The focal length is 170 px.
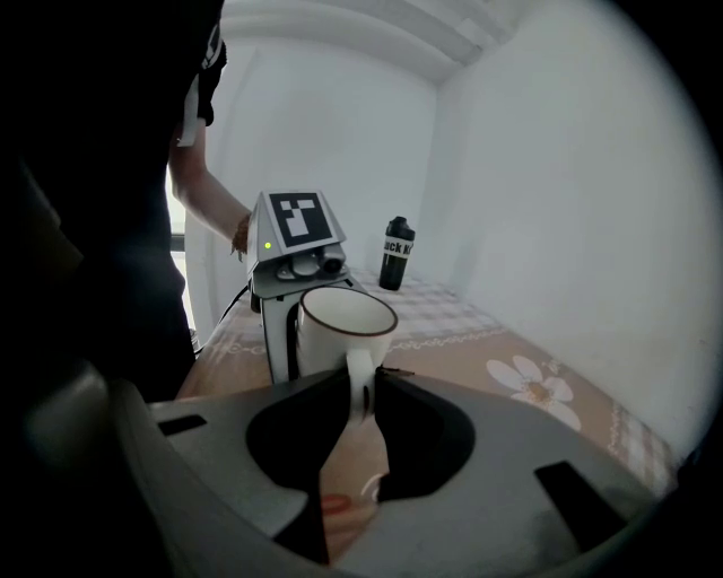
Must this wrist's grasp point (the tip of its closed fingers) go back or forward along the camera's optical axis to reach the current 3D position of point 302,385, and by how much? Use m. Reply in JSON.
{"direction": "back", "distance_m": 0.028}

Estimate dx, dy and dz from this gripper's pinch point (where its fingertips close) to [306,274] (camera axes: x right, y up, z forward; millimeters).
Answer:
(-45, 63, 48)

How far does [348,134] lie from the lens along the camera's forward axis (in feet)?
1.927

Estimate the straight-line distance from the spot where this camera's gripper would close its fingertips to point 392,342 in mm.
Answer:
168

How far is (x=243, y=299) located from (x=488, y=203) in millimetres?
717

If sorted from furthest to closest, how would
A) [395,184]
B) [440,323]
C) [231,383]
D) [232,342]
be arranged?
[395,184]
[440,323]
[232,342]
[231,383]

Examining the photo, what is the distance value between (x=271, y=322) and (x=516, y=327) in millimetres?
539

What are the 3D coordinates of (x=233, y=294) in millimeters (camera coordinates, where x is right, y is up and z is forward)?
(-569, -40, 646)

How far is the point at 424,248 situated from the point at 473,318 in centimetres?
44.0

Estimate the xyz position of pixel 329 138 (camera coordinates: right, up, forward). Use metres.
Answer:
(-0.138, 0.615, 0.575)

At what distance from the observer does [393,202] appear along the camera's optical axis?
0.745 metres

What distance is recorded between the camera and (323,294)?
0.406 feet

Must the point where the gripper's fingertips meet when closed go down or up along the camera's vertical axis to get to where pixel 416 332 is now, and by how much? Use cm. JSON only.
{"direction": "down", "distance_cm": 3.5}

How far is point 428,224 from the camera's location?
2.381 ft

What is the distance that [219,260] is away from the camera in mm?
586

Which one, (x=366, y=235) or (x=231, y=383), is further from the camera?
(x=366, y=235)

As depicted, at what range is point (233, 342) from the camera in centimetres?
18.7

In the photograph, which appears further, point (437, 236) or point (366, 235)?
point (366, 235)

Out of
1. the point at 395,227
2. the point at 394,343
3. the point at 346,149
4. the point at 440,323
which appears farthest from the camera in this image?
the point at 346,149

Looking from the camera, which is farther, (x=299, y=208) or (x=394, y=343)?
(x=394, y=343)

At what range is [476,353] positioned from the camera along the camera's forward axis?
251 millimetres

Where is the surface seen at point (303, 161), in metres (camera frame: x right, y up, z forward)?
(-0.240, 0.503, 0.585)

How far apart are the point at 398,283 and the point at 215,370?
0.475 meters

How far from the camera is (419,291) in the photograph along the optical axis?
53.8cm

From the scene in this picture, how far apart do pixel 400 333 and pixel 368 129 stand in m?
0.836

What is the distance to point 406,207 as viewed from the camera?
769 mm

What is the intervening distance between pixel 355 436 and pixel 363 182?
0.807 metres
